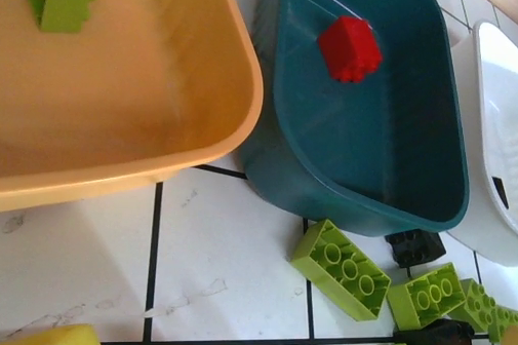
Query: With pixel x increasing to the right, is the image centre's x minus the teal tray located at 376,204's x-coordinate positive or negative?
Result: negative
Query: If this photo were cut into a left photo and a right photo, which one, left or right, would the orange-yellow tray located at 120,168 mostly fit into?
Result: left
